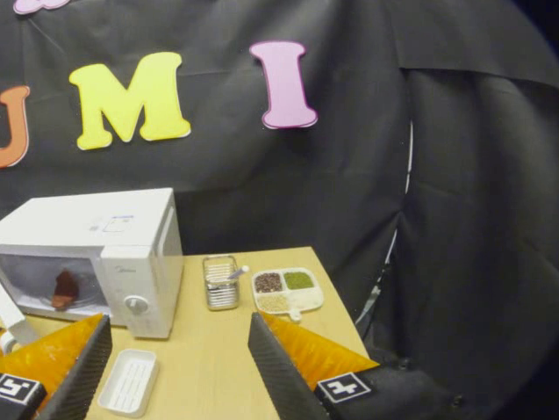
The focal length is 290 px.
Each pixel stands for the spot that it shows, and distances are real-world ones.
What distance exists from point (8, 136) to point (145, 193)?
24.00 inches

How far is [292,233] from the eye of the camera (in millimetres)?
993

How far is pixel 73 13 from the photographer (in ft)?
1.667

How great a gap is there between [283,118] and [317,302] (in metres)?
0.589

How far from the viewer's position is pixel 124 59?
0.652 metres

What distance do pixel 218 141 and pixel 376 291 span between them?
108.5cm

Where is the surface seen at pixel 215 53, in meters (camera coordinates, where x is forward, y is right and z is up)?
(0.717, -0.147, 0.535)

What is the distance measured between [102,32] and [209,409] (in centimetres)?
114.5

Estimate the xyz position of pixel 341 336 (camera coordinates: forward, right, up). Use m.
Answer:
(0.562, 0.163, -0.303)

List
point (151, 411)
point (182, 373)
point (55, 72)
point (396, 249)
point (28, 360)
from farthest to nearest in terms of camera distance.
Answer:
point (396, 249) → point (55, 72) → point (182, 373) → point (151, 411) → point (28, 360)

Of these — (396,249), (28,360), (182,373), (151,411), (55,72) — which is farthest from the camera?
(396,249)

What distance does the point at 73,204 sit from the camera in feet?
1.832

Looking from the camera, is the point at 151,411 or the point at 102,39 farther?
the point at 102,39

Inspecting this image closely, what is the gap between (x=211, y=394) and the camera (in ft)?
1.313

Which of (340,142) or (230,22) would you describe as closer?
(230,22)

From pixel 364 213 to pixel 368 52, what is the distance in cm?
63.4

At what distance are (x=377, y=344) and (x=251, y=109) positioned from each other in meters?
1.460

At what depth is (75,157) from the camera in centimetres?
70.9

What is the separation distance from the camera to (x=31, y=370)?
0.056 metres

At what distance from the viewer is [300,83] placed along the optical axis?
0.791 meters

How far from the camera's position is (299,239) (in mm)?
1011

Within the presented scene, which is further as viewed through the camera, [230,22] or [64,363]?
[230,22]

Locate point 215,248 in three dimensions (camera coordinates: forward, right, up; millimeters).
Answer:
(952, -219, -151)
